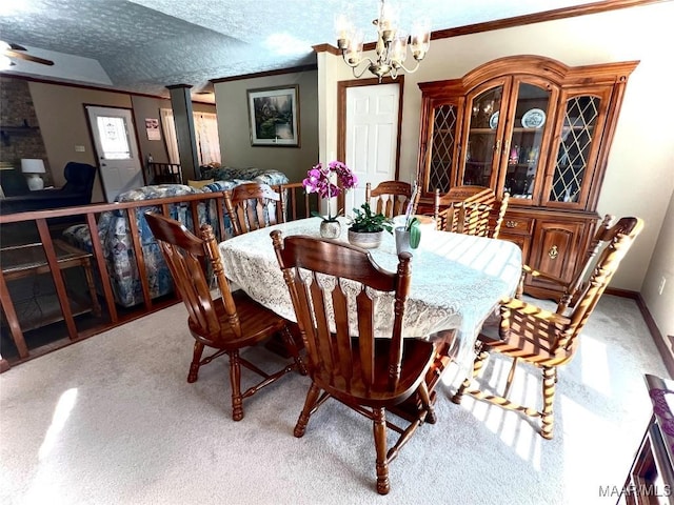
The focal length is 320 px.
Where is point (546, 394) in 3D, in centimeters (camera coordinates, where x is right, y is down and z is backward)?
(96, 65, -148)

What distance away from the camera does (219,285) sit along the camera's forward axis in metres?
1.34

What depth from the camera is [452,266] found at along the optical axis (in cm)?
145

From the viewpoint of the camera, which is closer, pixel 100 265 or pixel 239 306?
pixel 239 306

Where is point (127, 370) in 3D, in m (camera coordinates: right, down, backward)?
(-1.25, 0.71, -1.92)

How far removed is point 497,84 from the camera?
8.75 ft

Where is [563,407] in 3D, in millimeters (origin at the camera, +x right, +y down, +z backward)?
(1175, 804, -1665)

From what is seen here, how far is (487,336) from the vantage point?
4.90ft

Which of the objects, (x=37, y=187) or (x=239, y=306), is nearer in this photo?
(x=239, y=306)

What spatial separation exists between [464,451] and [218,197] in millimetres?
2571

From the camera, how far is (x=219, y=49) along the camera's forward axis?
4125 mm

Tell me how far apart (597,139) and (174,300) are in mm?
3625

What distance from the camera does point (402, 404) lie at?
1.61 metres

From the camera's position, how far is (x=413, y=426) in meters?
1.42

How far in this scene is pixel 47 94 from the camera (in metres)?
6.17

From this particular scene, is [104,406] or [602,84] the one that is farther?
[602,84]

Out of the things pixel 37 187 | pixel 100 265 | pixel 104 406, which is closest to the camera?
pixel 104 406

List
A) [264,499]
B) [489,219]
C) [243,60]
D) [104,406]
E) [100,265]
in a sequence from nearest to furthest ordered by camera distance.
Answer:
1. [264,499]
2. [104,406]
3. [100,265]
4. [489,219]
5. [243,60]

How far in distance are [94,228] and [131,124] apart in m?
6.70

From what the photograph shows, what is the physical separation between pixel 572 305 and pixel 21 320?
3.71m

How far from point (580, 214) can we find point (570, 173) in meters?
0.35

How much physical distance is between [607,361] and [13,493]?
306 centimetres

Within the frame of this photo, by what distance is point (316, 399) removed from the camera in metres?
1.46
